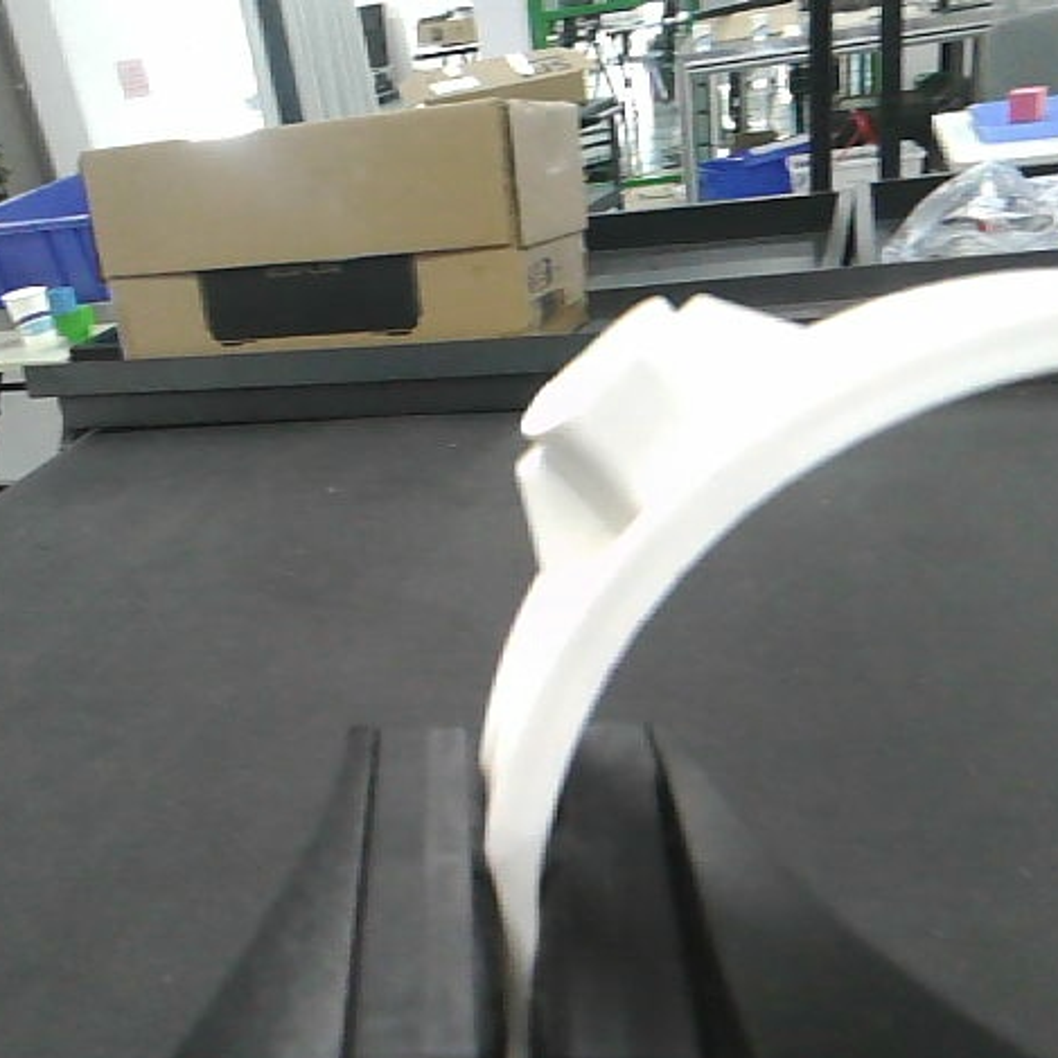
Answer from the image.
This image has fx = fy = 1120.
Input: With pixel rows counted downward from the top edge, which has the smaller row number, the white cup or the small pink cube at (1029, 100)?
Output: the small pink cube
Input: To shift a digital zoom from framing the white cup to framing the small pink cube at (1029, 100), which horizontal direction must the view pan in the image, right or left?
Output: right
Input: Which edge of the photo, right or left, is the blue plastic bin at (30, 237) nearer to?
Output: left
Input: Sweeping a sheet leftward across the whole view, which ends up covered first: the small pink cube at (1029, 100) or the white cup?
Output: the small pink cube
Input: Should a centred tool travel away from or towards the left side of the frame to grab the blue plastic bin at (30, 237)?
Output: towards
Input: Reading the image line by line, starting at the top like a page of text, which of the small pink cube at (1029, 100) or the white cup comes later?
Output: the white cup
